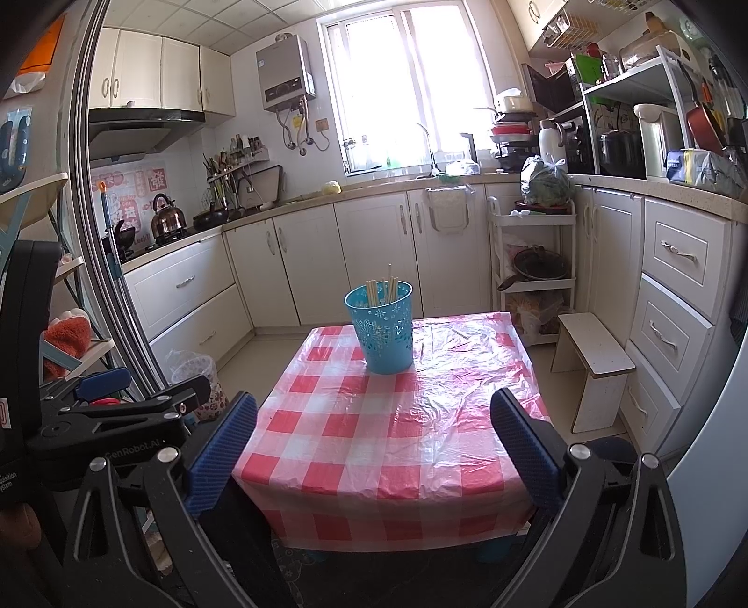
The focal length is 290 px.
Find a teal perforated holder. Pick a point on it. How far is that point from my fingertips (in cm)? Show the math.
Where the fingertips would meet: pixel (376, 392), depth ≈ 12.9 cm
Teal perforated holder: pixel (380, 328), depth ≈ 52.4 cm
Ahead = object depth - fingertip depth = 52.4 - 12.9 = 39.5 cm
Right of the fingertips ≈ 1.0 cm
Down from the fingertips ≈ -0.8 cm
Total distance = sqrt(ahead^2 + right^2 + down^2) = sqrt(39.5^2 + 1.0^2 + (-0.8)^2) = 39.5 cm
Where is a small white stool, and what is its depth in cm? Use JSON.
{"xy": [593, 361], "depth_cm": 67.4}
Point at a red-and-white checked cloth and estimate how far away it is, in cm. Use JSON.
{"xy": [398, 431], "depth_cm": 43.2}
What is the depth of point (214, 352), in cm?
144.7
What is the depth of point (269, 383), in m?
1.347
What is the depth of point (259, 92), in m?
1.565
